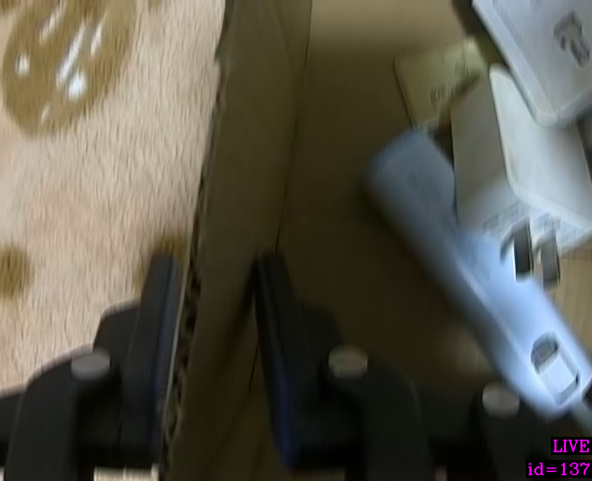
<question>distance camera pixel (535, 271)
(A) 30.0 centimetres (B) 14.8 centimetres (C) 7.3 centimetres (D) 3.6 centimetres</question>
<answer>(B)</answer>
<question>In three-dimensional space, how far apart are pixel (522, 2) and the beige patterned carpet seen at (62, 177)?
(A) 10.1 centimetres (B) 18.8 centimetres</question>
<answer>(B)</answer>
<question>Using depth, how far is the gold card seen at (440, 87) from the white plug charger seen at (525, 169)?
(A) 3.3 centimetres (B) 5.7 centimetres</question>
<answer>(B)</answer>
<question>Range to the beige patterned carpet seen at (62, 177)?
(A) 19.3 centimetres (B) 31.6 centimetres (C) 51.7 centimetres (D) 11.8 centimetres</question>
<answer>(A)</answer>
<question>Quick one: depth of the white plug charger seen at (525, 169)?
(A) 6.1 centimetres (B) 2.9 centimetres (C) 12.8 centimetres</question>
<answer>(C)</answer>
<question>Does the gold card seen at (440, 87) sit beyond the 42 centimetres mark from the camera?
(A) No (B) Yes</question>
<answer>(A)</answer>
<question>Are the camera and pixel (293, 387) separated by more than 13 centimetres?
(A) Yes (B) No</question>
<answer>(B)</answer>
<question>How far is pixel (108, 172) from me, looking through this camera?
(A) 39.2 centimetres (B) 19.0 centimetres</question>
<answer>(B)</answer>
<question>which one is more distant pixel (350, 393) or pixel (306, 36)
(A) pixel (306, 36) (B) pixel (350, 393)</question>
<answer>(A)</answer>
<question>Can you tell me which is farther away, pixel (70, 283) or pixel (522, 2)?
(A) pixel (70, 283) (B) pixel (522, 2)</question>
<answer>(A)</answer>
